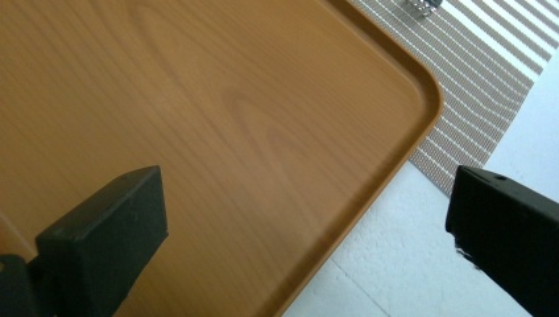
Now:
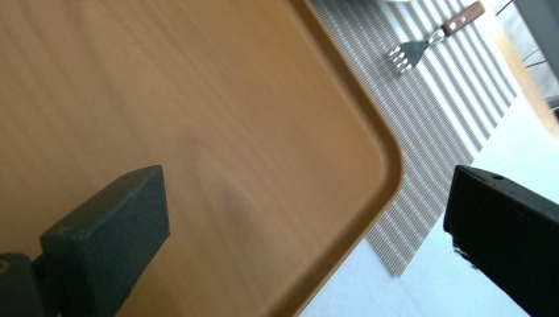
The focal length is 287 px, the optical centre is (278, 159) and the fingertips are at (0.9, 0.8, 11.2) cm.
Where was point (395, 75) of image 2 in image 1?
[418, 18]
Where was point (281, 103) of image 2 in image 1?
[307, 58]
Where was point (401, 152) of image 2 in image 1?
[437, 83]
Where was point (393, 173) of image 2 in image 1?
[431, 103]
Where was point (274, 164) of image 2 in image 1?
[310, 107]
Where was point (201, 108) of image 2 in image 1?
[238, 72]
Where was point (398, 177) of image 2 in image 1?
[437, 106]
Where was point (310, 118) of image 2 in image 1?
[336, 66]
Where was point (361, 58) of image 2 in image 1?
[379, 10]
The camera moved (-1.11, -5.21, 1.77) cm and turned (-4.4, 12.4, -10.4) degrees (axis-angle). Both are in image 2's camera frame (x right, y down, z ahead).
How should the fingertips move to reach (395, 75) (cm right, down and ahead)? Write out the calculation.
Same point in image 1: (418, 18)
Lens distortion: small
Corrected for the turn = (418, 18) rotated by (4.4, -12.4, 10.4) degrees = (374, 25)
Shift in y = 25 - 75 = -50 px
Pixels from centre = 25 - 159 = -134 px
Depth = (focal length × move down - pixels from centre × move ahead) / shift = (287 × (-5.21) - (-134) × 1.77) / (-50) = (-1495.27 - (-237.18)) / (-50) = -1258.09 / (-50) = 25.2 cm
Right of the camera = (x - centre x) × depth / focal length = (395 - 278) × 25.2 / 287 = 10.3 cm
Down from the camera = (y - centre y) × depth / focal length = (75 - 159) × 25.2 / 287 = -7.4 cm
From the fingertips = (right, down, depth) - fingertips = (10.3, -7.4, 25.2) - (0.9, 0.8, 11.2) = (9.4, -8.2, 14.0) cm
Between the fingers? no
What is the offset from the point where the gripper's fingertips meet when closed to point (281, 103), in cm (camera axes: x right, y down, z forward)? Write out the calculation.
Same point in image 1: (307, 58)
Lens distortion: small
Corrected for the turn = (307, 58) rotated by (4.4, -12.4, 10.4) degrees = (265, 35)
Shift in y = 35 - 103 = -68 px
Pixels from centre = 35 - 159 = -124 px
Depth = (focal length × move down - pixels from centre × move ahead) / shift = (287 × (-5.21) - (-124) × 1.77) / (-68) = (-1495.27 - (-219.48)) / (-68) = -1275.79 / (-68) = 18.8 cm
Right of the camera = (x - centre x) × depth / focal length = (281 - 278) × 18.8 / 287 = 0.2 cm
Down from the camera = (y - centre y) × depth / focal length = (103 - 159) × 18.8 / 287 = -3.7 cm
From the fingertips = (right, down, depth) - fingertips = (0.2, -3.7, 18.8) - (0.9, 0.8, 11.2) = (-0.7, -4.5, 7.6) cm
Between the fingers? no
